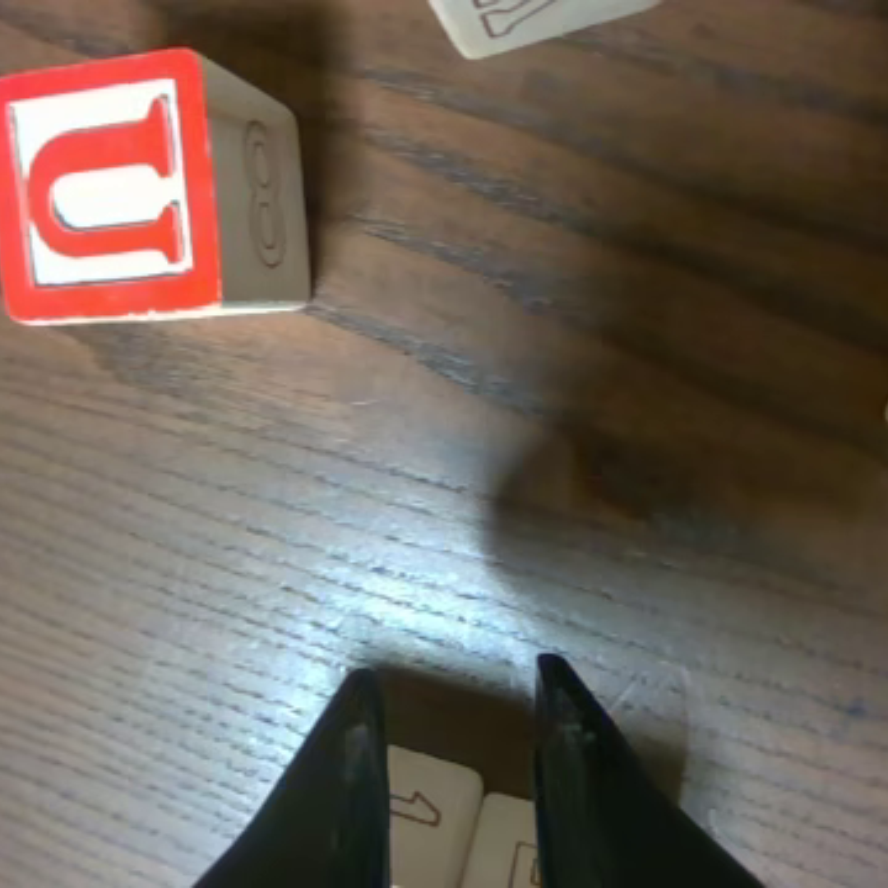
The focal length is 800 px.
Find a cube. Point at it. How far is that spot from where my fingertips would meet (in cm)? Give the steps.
Where the fingertips would meet: pixel (434, 734), depth ≈ 9.5 cm
Cube: pixel (139, 146), depth ≈ 9.4 cm
Forward = object depth − fingertip depth = 9.4 − 9.5 = -0.1 cm
Right of the fingertips ≈ -3.5 cm
Down from the fingertips ≈ -7.0 cm
Distance = √(forward² + right² + down²) = √((-0.1)² + (-3.5)² + (-7.0)²) = 7.8 cm
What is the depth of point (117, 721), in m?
0.144
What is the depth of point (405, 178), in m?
0.118
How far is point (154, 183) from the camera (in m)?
0.095
